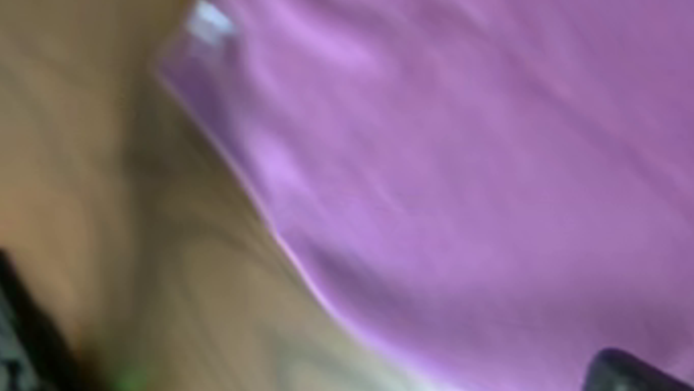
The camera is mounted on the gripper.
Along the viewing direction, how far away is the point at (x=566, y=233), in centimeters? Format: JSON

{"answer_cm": 25.5}

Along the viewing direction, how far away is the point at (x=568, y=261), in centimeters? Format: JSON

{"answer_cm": 25.5}

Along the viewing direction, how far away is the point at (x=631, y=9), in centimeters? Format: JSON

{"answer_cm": 23.8}

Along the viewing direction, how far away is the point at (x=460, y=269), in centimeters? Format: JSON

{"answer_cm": 28.3}

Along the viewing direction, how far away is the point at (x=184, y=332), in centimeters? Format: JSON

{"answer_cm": 41.0}

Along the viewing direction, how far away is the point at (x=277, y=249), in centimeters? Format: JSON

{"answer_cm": 35.4}

